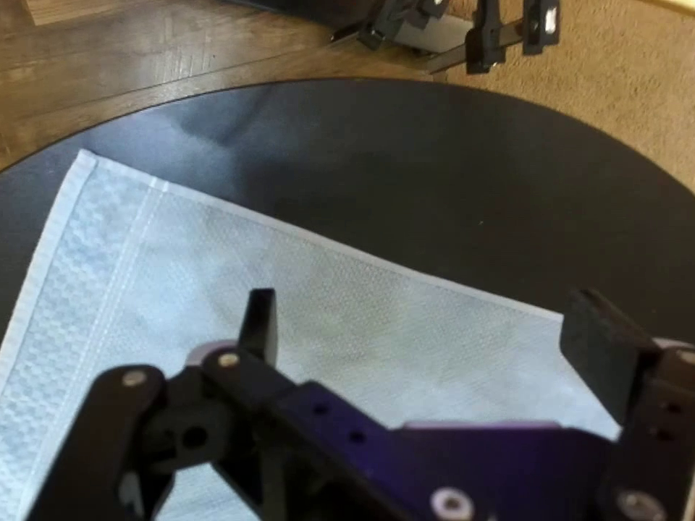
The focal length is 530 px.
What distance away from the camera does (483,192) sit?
0.45m

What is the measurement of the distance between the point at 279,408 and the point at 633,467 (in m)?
0.05

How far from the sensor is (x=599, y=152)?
464mm

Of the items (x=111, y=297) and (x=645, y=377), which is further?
(x=111, y=297)

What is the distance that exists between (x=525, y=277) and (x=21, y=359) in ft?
1.34

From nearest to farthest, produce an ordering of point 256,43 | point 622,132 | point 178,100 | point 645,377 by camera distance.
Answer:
1. point 645,377
2. point 178,100
3. point 256,43
4. point 622,132

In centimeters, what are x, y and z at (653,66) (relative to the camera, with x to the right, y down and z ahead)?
(68.4, -43.5, 122.5)

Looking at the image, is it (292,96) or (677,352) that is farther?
(292,96)

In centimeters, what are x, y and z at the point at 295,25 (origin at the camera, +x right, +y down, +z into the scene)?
(-10.4, -46.0, 103.8)

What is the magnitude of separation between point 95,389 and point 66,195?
30.5cm

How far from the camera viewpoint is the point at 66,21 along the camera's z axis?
0.93m

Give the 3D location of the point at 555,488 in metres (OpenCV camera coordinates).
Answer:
(0.032, 0.035, 0.083)

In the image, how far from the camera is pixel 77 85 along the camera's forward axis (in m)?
0.96

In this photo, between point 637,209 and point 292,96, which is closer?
point 292,96

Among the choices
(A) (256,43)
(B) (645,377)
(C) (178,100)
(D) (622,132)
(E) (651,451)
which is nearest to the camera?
(E) (651,451)

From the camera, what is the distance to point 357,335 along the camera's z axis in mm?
446

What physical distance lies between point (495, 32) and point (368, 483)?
47.4cm

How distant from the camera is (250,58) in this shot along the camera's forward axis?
3.374 feet

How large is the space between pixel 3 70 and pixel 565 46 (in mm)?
1116

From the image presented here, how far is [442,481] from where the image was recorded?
73 mm

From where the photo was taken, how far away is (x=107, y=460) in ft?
0.28

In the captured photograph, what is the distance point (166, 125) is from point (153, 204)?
0.187 ft

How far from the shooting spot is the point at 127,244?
0.38m
